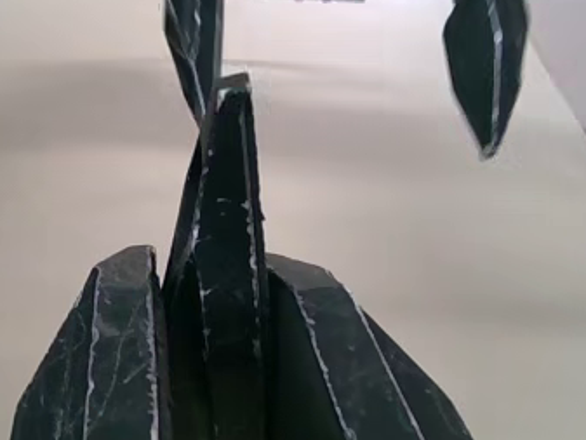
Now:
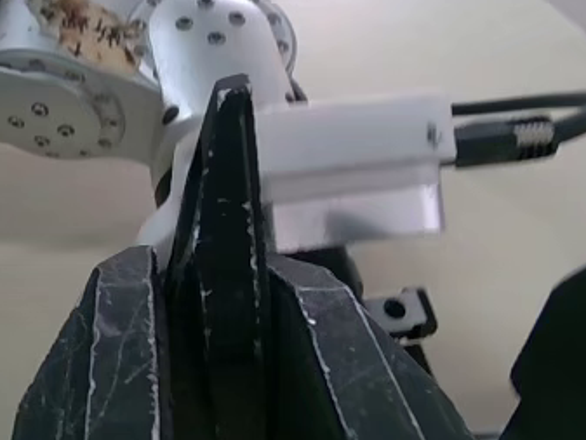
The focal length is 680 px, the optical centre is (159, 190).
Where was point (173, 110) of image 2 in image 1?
hidden
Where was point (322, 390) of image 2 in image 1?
on the gripper
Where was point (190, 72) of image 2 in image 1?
hidden
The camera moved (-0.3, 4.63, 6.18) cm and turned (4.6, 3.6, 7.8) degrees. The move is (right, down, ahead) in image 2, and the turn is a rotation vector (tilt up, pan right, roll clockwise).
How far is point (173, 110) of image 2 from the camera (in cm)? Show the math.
In image 1: hidden, so can't triangulate
Depth by eye ≈ 21.1 cm
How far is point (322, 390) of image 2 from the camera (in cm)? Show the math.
In image 1: it moves with the camera, so can't triangulate
Depth by eye ≈ 6.4 cm
